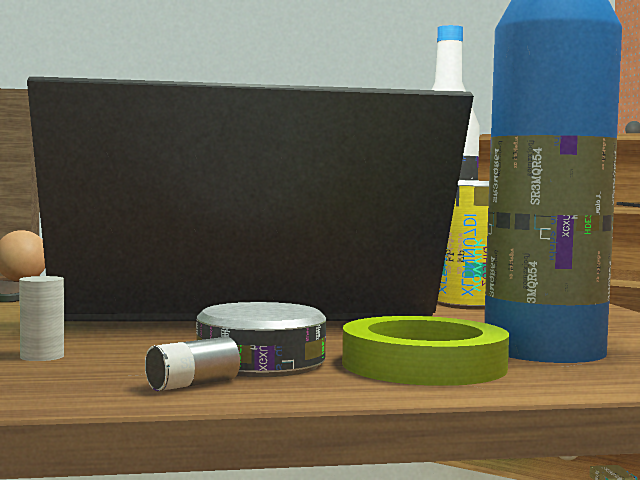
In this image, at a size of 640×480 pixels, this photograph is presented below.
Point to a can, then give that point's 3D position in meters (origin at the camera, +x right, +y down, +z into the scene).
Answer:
[268,336], at (-0.031, 0.059, 0.522)

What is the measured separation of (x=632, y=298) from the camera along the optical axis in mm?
2141

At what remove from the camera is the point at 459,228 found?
31.74 inches

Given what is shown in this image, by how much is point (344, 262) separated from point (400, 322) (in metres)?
0.116

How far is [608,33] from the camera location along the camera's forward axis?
1.889 ft

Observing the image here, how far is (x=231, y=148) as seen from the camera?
64.3 centimetres

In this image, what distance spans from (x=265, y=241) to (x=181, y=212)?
0.071m

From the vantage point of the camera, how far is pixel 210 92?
2.030 ft

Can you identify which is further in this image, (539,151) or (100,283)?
(100,283)

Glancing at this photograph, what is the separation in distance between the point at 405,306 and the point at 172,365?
300 millimetres

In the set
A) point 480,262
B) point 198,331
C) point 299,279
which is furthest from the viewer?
point 480,262

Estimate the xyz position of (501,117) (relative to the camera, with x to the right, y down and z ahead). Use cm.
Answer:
(12.8, -8.6, 60.0)

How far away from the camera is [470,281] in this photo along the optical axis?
0.807m

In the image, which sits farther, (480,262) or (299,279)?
(480,262)

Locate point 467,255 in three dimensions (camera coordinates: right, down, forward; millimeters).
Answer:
(139, 15, 805)

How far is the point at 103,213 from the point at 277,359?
0.708 feet

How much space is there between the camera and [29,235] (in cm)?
93.0

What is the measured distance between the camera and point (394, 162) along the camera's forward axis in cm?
66.5

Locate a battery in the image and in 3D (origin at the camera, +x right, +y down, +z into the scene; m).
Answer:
(191,363), at (-0.074, 0.071, 0.489)
